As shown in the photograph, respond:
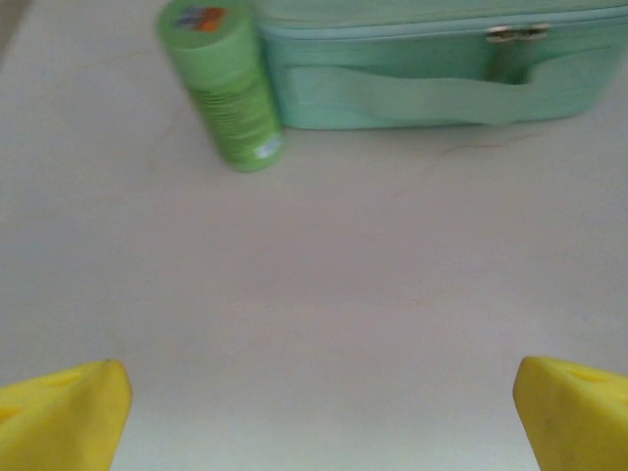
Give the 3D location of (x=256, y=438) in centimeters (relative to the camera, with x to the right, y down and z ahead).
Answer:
(-3.1, 11.0, 20.8)

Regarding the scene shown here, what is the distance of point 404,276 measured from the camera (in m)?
0.24

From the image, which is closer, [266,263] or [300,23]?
[300,23]

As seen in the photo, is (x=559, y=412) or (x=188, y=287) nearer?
(x=559, y=412)

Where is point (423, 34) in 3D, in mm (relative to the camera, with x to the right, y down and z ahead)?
(59, -109, 209)

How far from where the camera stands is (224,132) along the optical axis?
0.24 m

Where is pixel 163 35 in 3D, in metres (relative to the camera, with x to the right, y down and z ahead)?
(-0.077, -0.102, 0.196)

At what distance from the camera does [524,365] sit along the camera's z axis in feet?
0.30

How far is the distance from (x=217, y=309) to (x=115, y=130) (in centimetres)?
18.4

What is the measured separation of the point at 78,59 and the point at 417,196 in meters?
0.34

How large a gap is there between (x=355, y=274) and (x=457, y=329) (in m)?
0.07

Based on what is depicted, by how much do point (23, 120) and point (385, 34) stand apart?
319 millimetres

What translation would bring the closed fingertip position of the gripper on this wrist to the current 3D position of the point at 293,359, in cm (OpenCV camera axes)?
(-1.4, 3.7, 13.0)

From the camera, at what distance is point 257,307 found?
0.784 ft

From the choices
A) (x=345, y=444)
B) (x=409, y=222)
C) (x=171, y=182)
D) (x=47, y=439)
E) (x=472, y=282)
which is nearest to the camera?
(x=47, y=439)

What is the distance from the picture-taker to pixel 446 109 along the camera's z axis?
9.51 inches

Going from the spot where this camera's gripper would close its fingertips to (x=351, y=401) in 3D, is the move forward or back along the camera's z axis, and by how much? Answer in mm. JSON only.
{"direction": "forward", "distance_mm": 117}

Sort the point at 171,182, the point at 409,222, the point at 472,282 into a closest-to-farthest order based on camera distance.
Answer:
the point at 472,282 < the point at 409,222 < the point at 171,182

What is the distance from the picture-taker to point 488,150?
268 millimetres

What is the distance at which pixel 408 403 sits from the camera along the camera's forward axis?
0.679 feet

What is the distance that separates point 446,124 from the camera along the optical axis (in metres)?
0.27

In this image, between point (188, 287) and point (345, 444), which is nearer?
point (345, 444)

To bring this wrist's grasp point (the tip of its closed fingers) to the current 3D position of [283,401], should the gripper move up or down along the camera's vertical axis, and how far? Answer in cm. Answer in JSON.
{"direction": "down", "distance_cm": 5.8}

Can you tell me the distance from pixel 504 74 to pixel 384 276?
0.453ft

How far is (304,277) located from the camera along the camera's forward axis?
24.4 centimetres

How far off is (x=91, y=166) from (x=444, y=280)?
27.7 centimetres

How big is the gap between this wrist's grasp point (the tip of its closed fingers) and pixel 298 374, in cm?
13.4
